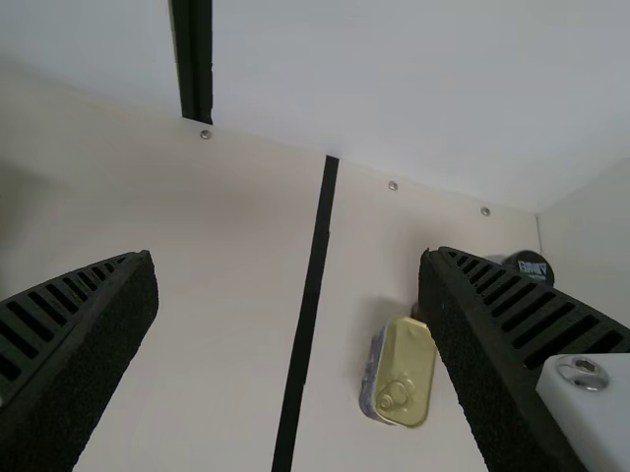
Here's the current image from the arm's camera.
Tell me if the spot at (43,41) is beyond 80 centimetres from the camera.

nope

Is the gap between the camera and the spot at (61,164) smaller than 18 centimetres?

nope

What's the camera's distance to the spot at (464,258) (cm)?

10.6 centimetres

